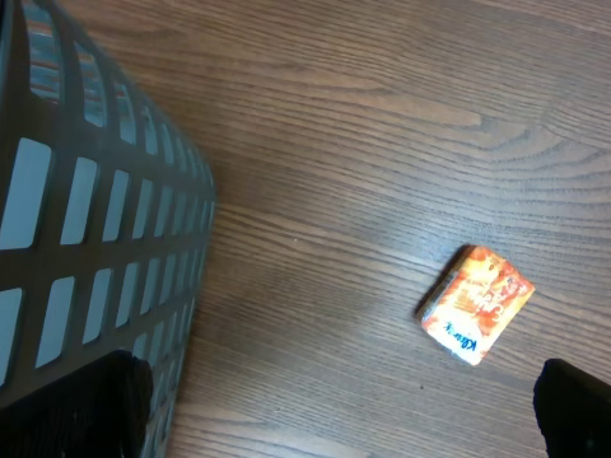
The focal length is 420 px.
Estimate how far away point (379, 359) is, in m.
0.33
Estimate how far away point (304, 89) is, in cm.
33.4
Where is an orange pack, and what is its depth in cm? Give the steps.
Position in the image: (483, 291)
Edge pixels: (442, 343), (506, 261)
Span in the image = sqrt((506 - 442)**2 + (343 - 261)**2) = 104 px
Actual span ~ 7.7 cm
Distance from the camera = focal length * actual span / span in the image = 420 * 7.7 / 104 = 31.1 cm
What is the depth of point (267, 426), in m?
0.33
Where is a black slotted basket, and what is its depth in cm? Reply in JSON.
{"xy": [73, 220], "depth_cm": 12.0}
